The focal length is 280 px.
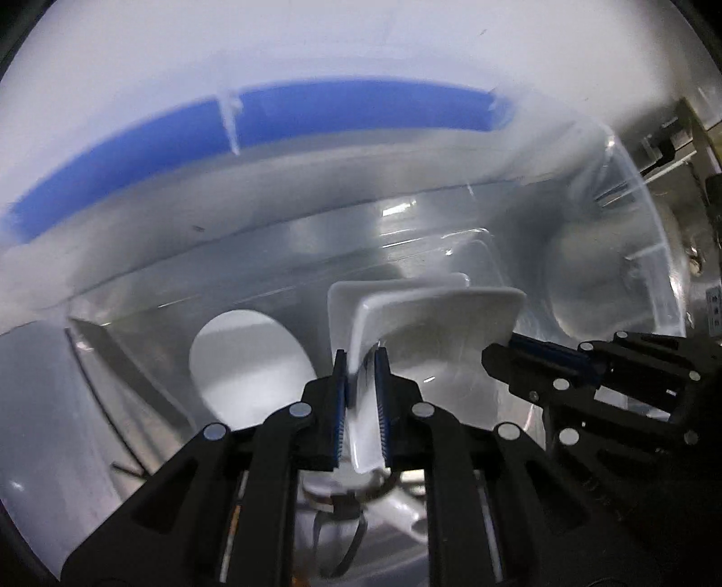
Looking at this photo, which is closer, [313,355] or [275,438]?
[275,438]

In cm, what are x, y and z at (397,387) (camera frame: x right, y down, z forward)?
(1.3, 3.3, 9.1)

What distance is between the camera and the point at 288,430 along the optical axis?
0.068m

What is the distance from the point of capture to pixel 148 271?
0.152 m

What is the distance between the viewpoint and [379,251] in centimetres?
20.0

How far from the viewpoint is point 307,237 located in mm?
187

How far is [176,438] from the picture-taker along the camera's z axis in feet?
0.476

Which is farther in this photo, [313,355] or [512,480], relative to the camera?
[313,355]

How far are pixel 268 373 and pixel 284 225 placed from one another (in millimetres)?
98

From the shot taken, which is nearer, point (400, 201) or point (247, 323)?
point (247, 323)

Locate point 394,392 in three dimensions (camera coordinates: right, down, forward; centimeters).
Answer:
(1.2, 3.4, 8.9)

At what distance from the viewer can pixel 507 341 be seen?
135mm

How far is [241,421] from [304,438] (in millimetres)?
94

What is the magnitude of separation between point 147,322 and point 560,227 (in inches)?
13.65

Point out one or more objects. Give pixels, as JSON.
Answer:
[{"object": "clear plastic bin", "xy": [649, 253]}, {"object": "blue handle", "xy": [271, 122]}, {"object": "white square dish", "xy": [432, 334]}]

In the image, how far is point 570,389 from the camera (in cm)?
8.6

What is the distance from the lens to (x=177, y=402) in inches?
5.96

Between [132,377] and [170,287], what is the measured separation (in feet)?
0.251
